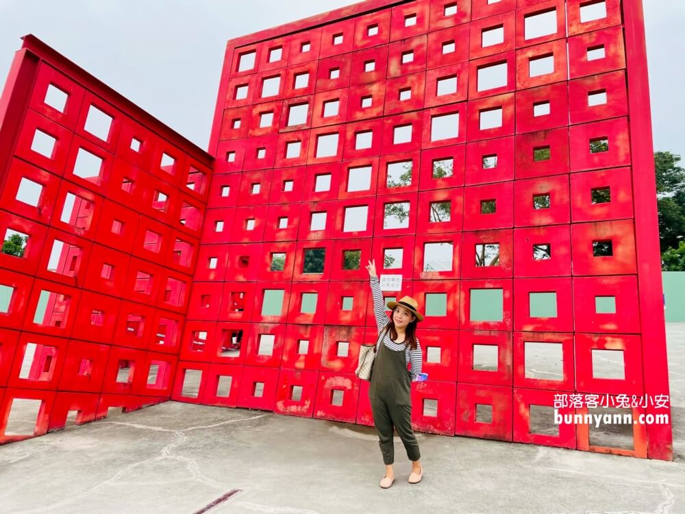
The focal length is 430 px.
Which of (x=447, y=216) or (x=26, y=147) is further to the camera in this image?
(x=447, y=216)

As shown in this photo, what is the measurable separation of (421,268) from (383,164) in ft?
7.07

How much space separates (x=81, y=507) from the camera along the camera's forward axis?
3.91 m

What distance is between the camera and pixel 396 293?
7.16m

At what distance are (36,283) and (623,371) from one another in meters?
11.7

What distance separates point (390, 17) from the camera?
8.78 meters

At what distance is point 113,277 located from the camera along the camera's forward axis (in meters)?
7.55

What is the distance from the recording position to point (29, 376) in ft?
31.3

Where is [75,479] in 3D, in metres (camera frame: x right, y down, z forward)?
(-2.84, 2.36, 4.60)

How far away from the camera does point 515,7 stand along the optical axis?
7.62 metres

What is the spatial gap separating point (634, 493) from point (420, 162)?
548 cm

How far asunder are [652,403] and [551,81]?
4.98 m

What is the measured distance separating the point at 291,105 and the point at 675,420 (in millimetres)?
8761

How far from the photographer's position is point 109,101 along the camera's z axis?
7582 mm

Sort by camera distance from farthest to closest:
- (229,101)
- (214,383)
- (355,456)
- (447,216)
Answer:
1. (447,216)
2. (229,101)
3. (214,383)
4. (355,456)

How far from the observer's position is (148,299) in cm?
803

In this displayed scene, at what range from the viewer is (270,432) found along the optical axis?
250 inches

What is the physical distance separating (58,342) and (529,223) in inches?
292

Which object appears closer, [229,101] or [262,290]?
[262,290]

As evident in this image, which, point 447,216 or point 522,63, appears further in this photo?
point 447,216

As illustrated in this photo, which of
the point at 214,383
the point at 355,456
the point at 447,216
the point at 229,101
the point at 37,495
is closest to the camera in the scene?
the point at 37,495

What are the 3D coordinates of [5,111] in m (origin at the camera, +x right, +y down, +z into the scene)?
(-4.72, -2.04, 6.07)

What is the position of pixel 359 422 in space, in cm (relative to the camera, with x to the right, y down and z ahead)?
(27, 261, 683)
